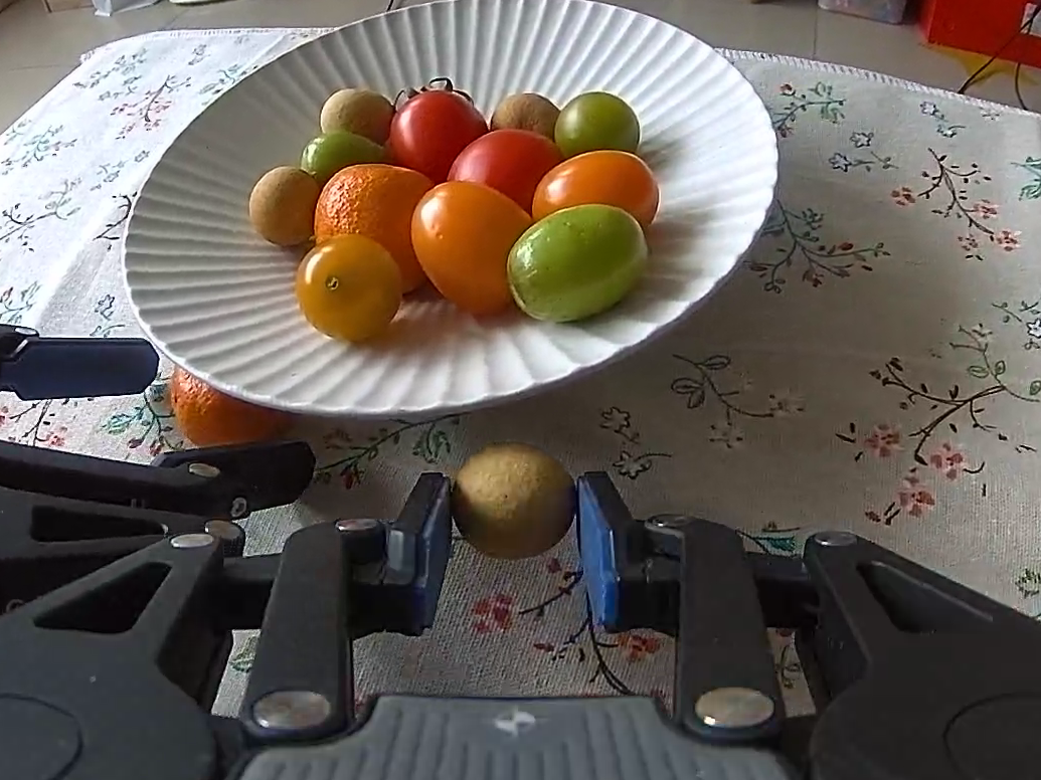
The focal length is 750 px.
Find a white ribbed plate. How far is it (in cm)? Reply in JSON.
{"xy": [216, 276], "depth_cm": 22.1}
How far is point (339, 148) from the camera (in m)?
0.242
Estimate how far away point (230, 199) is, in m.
0.250
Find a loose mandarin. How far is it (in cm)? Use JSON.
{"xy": [216, 414], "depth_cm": 19.3}
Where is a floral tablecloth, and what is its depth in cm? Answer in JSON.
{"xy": [1022, 387], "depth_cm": 19.5}
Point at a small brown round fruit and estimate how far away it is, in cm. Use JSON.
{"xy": [515, 501], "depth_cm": 13.3}
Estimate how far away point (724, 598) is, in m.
0.076
